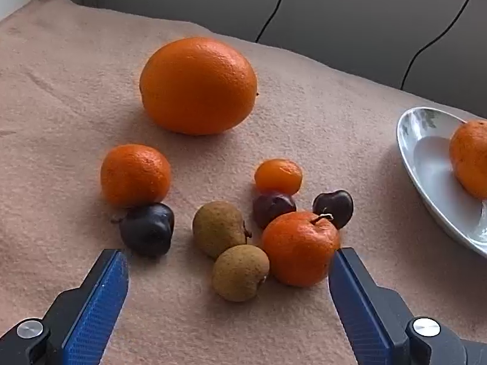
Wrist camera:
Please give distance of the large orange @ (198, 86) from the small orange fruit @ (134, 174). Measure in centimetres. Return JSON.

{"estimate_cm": 7.2}

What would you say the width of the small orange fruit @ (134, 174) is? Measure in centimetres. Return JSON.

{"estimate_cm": 3.6}

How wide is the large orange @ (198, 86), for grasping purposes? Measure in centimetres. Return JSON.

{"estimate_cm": 7.5}

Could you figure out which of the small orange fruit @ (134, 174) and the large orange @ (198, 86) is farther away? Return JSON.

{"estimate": "large orange"}

